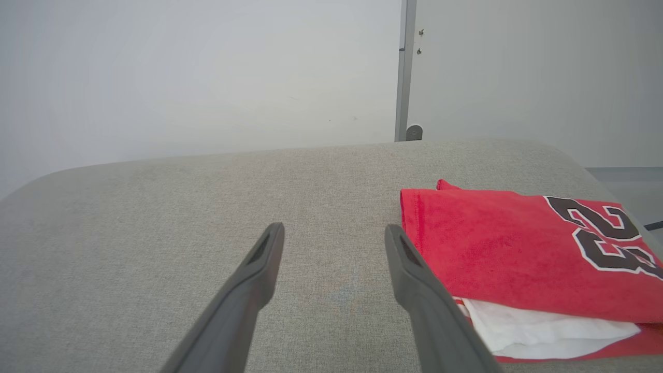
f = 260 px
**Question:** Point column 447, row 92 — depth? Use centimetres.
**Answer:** 66.6 cm

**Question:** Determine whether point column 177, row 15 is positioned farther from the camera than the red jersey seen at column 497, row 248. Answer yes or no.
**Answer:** yes

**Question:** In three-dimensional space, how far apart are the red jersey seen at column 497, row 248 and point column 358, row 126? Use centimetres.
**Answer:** 48.7 cm

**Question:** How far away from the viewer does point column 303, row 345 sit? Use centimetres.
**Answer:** 21.3 cm

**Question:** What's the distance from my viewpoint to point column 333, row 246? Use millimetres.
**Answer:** 278 mm

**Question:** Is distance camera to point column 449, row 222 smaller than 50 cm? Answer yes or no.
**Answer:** yes

